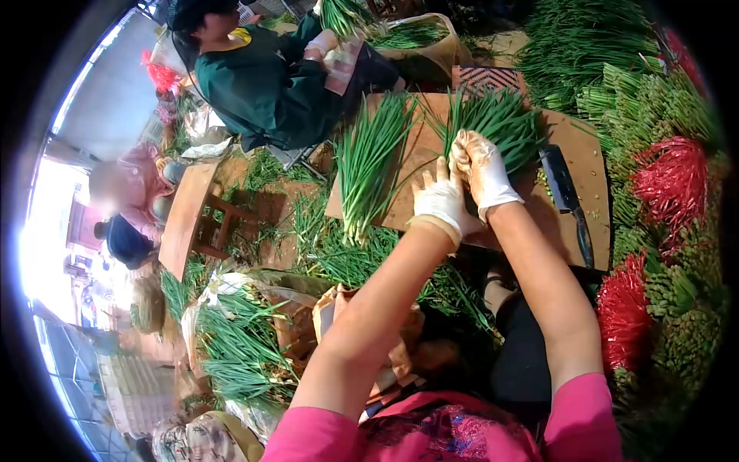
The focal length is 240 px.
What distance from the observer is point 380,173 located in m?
0.522

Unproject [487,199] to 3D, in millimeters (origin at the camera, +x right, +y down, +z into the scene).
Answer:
(136, -40, 271)

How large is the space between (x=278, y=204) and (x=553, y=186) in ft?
4.024

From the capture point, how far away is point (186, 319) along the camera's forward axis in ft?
2.035

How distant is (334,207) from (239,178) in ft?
4.020

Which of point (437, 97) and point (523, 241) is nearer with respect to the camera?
point (523, 241)

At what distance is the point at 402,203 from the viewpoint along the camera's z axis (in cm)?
50.8

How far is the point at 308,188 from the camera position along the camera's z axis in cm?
116.9

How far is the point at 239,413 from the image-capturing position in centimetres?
52.4

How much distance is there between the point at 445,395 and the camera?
33.6 cm

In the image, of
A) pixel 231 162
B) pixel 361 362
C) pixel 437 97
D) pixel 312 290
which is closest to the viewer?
pixel 361 362

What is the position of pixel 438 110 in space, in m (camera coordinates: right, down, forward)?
(0.156, -0.312, 0.537)

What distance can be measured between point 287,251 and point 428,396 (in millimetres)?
948

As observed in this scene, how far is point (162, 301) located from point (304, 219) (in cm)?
170.5

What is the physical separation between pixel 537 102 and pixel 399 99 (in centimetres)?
85.8

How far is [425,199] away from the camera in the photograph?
1.173ft

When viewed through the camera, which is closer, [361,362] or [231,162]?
[361,362]

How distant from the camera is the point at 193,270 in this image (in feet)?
4.166

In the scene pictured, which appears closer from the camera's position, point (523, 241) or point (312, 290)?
point (523, 241)

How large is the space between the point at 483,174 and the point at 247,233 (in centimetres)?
131.0

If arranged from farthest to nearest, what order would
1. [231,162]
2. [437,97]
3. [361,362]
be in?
[231,162] > [437,97] > [361,362]

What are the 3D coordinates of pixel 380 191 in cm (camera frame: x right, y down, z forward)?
(0.6, -8.9, 51.9)

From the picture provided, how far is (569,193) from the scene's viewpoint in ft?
1.245
